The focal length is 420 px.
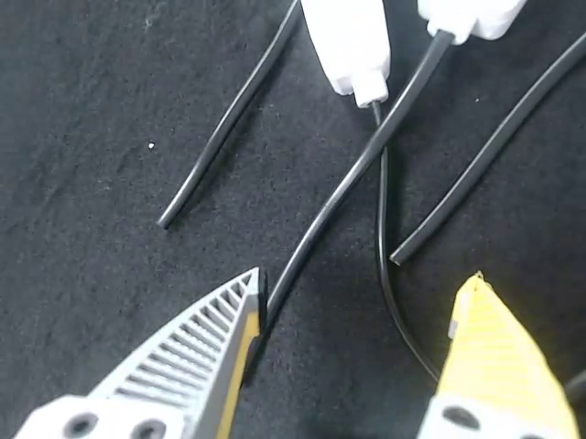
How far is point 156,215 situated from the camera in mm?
161

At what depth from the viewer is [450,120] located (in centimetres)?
13.2

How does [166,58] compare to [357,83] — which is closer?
[357,83]

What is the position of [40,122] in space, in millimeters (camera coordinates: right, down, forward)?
(-106, -40, 183)

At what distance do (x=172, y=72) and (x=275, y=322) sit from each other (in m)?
0.104

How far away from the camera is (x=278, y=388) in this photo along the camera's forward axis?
0.141 m

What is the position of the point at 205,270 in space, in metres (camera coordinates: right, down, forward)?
(-0.029, 0.021, 0.153)

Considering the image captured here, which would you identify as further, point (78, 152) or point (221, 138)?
point (78, 152)

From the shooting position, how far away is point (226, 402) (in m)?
0.093

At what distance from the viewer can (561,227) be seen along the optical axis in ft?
0.394

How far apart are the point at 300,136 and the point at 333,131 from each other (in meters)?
0.012

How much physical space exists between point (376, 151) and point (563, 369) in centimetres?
8.1

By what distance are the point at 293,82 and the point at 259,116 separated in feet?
0.056

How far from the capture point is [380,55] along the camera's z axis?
118 mm

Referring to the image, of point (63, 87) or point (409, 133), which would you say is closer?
point (409, 133)

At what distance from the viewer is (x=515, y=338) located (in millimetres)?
94

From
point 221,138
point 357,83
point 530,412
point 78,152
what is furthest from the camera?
point 78,152

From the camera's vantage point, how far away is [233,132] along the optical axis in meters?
0.154

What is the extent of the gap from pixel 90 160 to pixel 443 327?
0.485ft

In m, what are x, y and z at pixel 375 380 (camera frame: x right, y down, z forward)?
(0.029, 0.052, 0.132)

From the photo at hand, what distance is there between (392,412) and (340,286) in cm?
4.1

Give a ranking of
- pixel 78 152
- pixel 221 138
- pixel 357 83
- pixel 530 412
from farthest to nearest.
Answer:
pixel 78 152 > pixel 221 138 > pixel 357 83 > pixel 530 412

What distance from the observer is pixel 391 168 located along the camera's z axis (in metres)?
0.136
